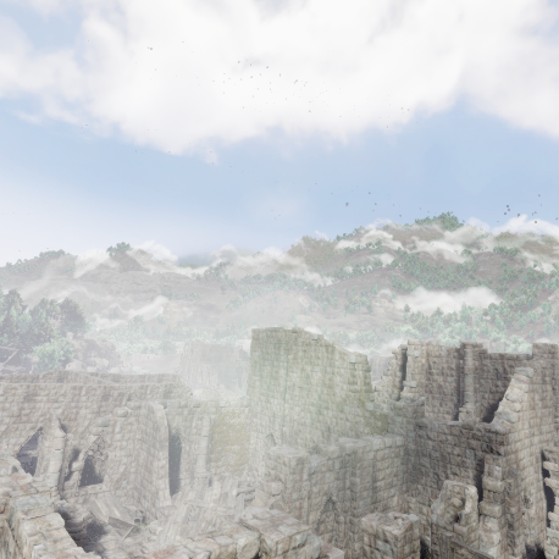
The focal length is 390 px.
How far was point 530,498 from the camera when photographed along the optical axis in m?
22.0

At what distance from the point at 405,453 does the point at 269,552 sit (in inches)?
630

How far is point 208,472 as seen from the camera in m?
29.6

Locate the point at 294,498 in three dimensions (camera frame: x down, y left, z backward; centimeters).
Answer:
(886, -61, -1663)

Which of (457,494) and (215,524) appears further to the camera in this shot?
(457,494)

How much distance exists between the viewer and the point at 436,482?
72.8 feet

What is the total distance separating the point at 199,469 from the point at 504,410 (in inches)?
811

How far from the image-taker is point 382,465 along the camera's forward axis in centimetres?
2145

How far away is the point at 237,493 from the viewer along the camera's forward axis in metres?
25.6

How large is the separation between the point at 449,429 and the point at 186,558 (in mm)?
17938

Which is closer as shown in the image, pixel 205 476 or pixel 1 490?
pixel 1 490

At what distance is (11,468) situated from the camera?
474 inches

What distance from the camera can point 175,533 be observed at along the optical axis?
21.6 meters

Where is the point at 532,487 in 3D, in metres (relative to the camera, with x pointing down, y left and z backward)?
(11.32, -13.80, -22.41)

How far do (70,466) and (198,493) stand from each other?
26.0 ft

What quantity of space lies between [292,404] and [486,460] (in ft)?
45.4

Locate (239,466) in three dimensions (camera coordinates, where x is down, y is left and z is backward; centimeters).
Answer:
(1490, 318, -3244)

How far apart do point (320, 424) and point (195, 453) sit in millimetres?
9376

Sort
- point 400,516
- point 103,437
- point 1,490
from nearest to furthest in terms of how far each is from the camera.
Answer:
1. point 1,490
2. point 400,516
3. point 103,437

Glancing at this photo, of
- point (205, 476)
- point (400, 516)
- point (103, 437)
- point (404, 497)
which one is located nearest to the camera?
point (400, 516)

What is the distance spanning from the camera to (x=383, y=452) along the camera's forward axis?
71.0 ft

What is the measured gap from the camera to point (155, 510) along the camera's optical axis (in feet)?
78.0

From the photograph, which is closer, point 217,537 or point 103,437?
point 217,537
